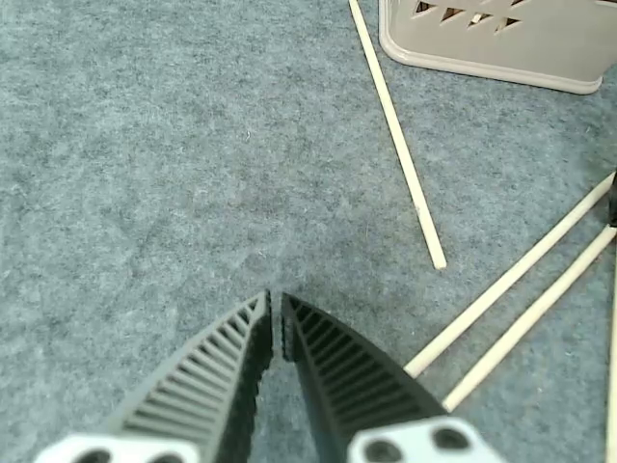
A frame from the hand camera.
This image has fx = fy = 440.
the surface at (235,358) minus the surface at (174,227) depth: -7 cm.
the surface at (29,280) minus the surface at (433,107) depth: -5 cm.
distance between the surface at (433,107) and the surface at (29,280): 18 cm.
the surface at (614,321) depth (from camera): 18 cm.
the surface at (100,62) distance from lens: 20 cm.
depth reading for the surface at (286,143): 19 cm.
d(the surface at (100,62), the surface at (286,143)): 9 cm.
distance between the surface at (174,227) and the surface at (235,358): 8 cm.
